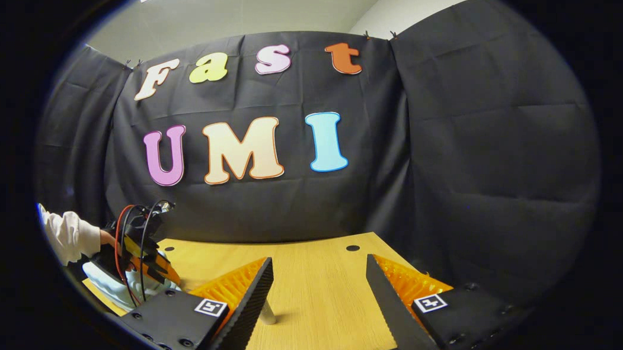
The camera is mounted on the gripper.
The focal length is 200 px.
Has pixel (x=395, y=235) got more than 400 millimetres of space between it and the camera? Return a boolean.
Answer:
True
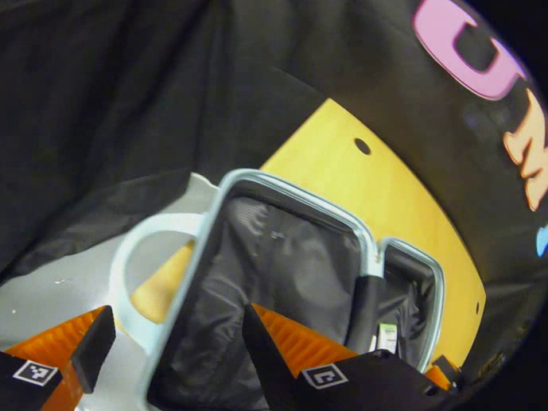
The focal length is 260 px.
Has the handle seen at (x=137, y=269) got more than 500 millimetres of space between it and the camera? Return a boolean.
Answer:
True
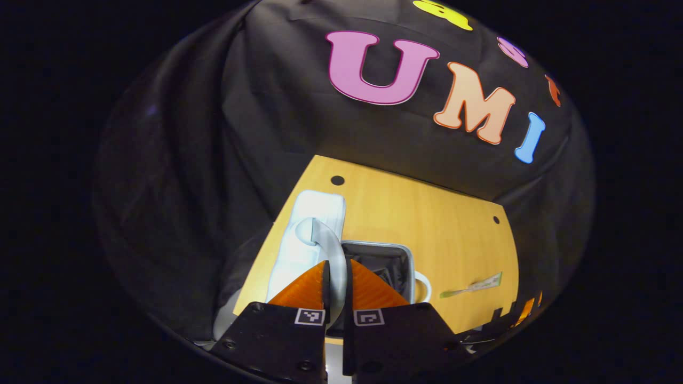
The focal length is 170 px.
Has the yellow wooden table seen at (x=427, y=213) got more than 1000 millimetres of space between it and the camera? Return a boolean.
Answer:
False
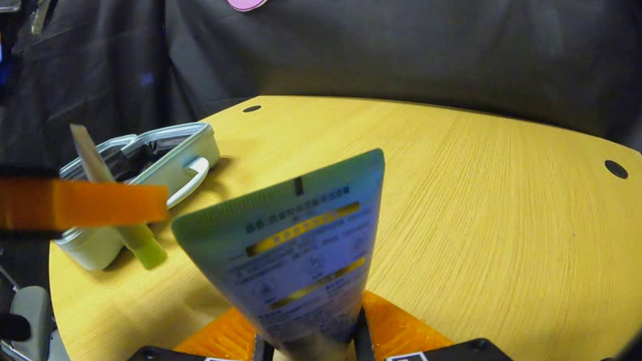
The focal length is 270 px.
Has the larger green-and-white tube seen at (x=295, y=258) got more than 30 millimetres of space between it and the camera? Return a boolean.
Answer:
True
